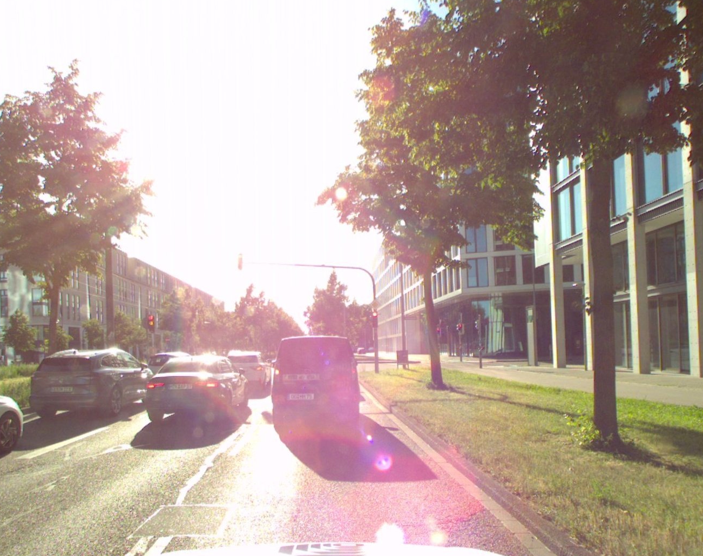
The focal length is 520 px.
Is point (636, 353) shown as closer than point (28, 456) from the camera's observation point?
No

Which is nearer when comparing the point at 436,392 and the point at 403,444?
the point at 403,444

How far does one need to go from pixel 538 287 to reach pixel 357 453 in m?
48.6

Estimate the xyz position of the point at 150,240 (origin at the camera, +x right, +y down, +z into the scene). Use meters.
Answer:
(-6.63, -1.17, 16.95)

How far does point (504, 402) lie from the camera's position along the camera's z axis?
12.5 meters

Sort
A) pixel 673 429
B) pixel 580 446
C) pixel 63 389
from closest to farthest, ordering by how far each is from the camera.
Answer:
1. pixel 580 446
2. pixel 673 429
3. pixel 63 389

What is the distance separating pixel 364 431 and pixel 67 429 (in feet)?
19.5

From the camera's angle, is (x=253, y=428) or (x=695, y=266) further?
(x=695, y=266)

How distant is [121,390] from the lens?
40.0 ft

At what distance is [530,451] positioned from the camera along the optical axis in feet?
21.7

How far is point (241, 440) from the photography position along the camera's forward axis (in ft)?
27.7

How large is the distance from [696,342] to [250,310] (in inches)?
2216

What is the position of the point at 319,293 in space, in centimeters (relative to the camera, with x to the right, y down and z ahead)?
(-466, 218, 7144)

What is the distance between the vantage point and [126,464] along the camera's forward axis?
6.62 metres

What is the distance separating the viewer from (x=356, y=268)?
27210 mm

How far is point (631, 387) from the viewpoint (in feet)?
58.5

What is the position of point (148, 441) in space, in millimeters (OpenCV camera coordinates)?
(-3470, 2731, 8389)

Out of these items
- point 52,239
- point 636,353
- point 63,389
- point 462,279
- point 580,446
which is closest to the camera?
point 580,446

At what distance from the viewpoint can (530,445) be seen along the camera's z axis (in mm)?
7067

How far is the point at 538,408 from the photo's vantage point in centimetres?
1132

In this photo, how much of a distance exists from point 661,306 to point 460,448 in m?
23.4

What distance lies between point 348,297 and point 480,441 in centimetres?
6597

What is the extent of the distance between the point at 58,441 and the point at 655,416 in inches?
424
